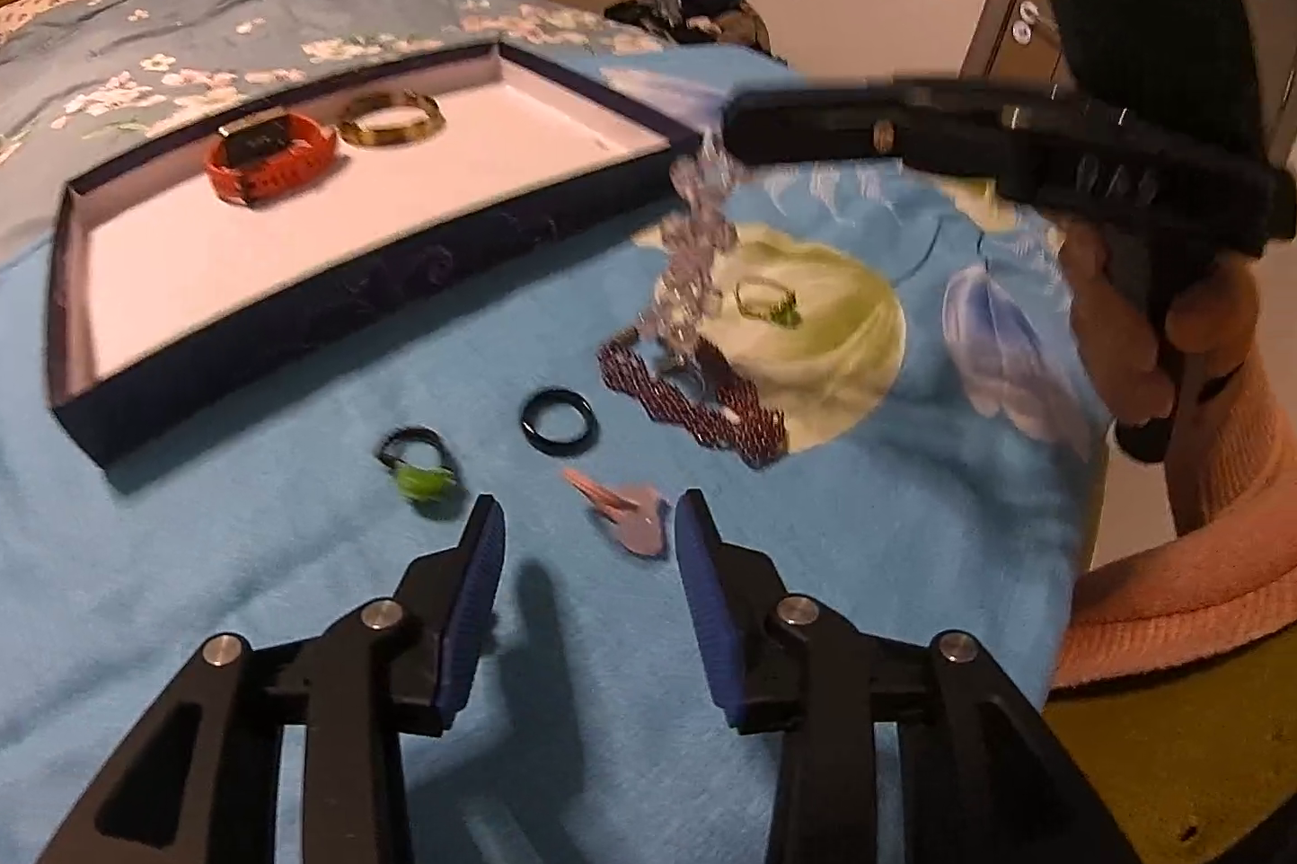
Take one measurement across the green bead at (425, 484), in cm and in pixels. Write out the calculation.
True span ≈ 1.5 cm
Opposite edges: (395, 482), (453, 487)
Span in pixels = √((453 - 395)² + (487 - 482)²) = 58 px
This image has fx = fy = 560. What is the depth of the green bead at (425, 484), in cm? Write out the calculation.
Depth = focal length · true span / span in pixels = 560 · 1.5 / 58 = 14.5 cm
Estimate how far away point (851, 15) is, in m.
1.245
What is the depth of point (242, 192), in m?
0.217
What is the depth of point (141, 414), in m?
0.131
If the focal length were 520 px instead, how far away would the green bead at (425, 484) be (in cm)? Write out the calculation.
Depth = focal length · true span / span in pixels = 520 · 1.5 / 58 = 13.4 cm
